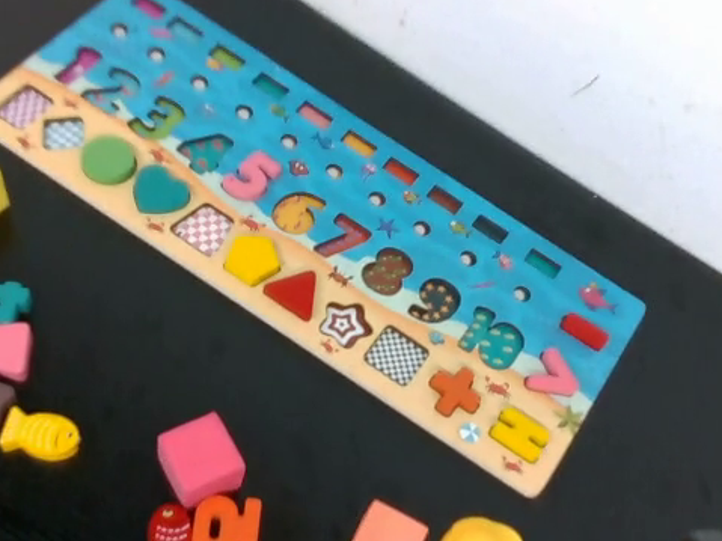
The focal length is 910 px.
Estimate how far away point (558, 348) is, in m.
0.646
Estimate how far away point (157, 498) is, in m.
0.527
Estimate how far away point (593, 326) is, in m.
0.664
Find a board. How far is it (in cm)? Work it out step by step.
Pixel: (579, 315)
Edge pixels: (49, 42), (591, 404)
Span in the image = sqrt((591 - 49)^2 + (404 - 42)^2) = 652 px
Physical span: about 46.2 cm
Depth = focal length * physical span / span in the image = 910 * 46.2 / 652 = 64.5 cm
